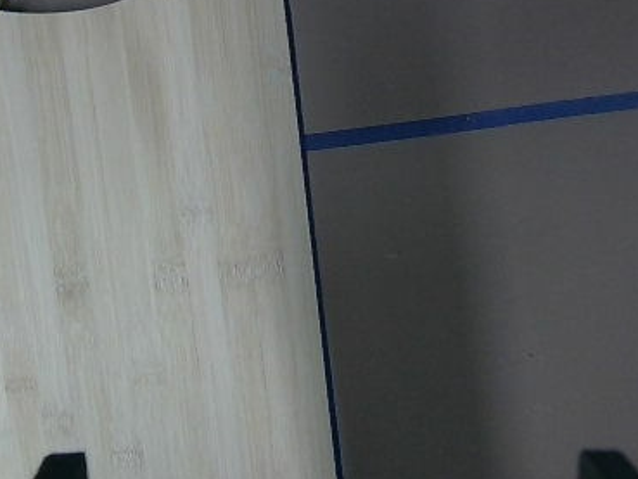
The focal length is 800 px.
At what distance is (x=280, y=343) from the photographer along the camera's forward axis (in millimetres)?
486

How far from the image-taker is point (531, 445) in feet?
1.683

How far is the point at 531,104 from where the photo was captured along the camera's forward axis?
471 mm

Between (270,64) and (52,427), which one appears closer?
(270,64)

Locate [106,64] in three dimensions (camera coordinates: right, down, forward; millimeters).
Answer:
(-122, -100, 448)

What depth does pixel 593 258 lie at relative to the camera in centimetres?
49.0

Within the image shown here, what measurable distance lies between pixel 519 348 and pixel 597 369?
0.161ft

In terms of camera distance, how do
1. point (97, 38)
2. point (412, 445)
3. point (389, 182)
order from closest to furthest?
point (97, 38)
point (389, 182)
point (412, 445)

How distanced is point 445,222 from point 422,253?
0.023m

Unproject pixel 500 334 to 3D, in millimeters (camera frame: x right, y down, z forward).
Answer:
(109, 57, 498)

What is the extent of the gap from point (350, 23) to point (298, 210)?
11.2 cm

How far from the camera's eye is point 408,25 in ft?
1.507

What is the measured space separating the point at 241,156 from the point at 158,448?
0.608 ft

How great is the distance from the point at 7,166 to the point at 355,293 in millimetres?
218

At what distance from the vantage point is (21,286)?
18.40 inches

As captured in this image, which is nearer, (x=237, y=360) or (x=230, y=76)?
(x=230, y=76)

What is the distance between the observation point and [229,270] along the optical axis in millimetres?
475

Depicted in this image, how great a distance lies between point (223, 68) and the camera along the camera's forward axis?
1.486 feet

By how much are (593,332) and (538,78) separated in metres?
0.157

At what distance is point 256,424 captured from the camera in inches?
19.45

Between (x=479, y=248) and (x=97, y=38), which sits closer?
(x=97, y=38)

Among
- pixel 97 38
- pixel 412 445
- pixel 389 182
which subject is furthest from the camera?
pixel 412 445

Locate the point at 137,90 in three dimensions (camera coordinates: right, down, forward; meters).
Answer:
(-0.104, -0.086, 0.451)
